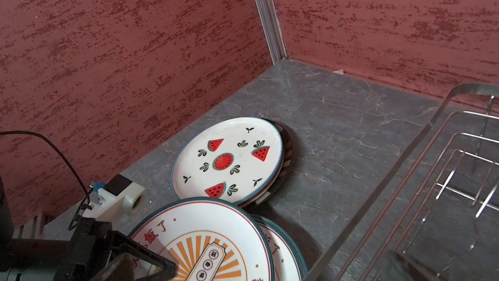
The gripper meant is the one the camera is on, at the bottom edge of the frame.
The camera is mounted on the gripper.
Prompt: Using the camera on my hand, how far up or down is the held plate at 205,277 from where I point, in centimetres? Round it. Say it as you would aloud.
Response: down by twenty centimetres

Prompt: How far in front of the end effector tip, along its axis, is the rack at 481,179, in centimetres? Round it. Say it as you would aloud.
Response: nineteen centimetres

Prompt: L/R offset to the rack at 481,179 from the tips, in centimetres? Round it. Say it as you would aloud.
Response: right by thirty centimetres

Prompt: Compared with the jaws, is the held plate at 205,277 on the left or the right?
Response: left

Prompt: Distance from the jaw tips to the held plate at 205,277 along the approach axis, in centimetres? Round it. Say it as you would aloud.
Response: thirteen centimetres

